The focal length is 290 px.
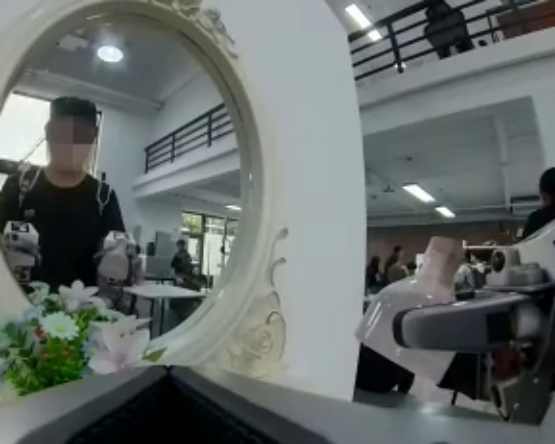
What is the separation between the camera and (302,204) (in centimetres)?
68.3

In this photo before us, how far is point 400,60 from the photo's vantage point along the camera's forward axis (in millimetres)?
2993

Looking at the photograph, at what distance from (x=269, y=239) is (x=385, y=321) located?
0.352 meters

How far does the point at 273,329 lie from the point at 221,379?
0.509m

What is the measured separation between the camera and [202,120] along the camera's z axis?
0.514 metres

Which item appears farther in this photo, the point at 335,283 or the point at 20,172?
the point at 335,283

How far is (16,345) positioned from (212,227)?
1.198ft

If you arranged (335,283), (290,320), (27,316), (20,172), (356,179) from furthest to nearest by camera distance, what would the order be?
(356,179) > (335,283) > (290,320) > (20,172) > (27,316)

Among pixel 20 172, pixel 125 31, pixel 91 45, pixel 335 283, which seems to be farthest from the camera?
pixel 335 283

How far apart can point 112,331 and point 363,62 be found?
3.776 meters

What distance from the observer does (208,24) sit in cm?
46.9

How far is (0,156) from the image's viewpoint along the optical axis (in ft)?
0.776

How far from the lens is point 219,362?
0.481 metres

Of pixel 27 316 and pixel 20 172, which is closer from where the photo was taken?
pixel 27 316

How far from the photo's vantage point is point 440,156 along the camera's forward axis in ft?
12.744

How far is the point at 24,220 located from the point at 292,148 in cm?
55.5

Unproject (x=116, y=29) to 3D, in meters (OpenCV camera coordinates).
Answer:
(-0.244, -0.328, 0.377)

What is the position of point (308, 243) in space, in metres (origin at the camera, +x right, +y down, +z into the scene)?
(0.072, 0.049, 0.698)

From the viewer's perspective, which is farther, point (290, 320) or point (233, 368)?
point (290, 320)

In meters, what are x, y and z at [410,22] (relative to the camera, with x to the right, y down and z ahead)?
(1.733, -2.335, 3.205)

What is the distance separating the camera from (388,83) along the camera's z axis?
114.32 inches

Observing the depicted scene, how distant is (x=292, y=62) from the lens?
723 millimetres

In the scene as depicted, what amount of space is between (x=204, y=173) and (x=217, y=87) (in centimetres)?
18.7
